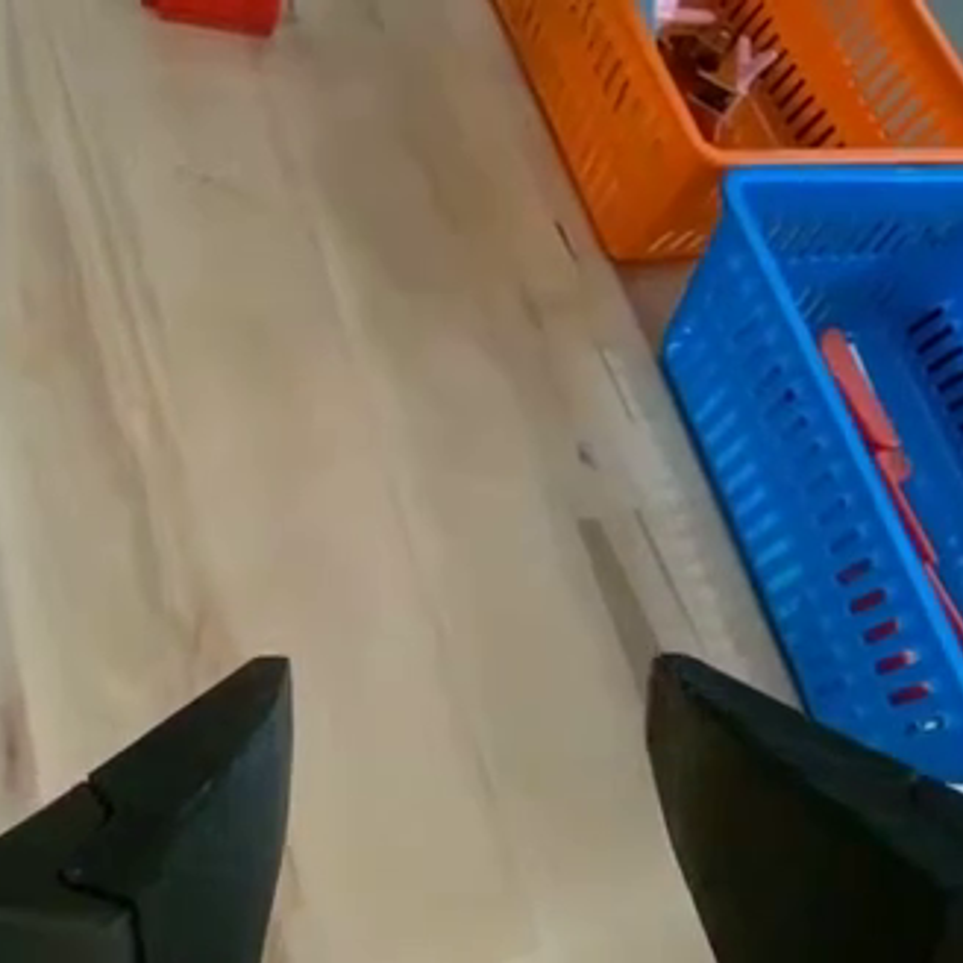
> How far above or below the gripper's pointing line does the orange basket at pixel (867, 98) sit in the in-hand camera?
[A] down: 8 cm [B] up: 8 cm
B
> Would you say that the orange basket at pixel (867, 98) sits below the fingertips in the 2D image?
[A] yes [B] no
B
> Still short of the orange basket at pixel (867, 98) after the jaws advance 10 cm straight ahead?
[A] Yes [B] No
A
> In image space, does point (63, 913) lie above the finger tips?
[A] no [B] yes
A
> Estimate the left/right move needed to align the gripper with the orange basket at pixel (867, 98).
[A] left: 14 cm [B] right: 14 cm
B
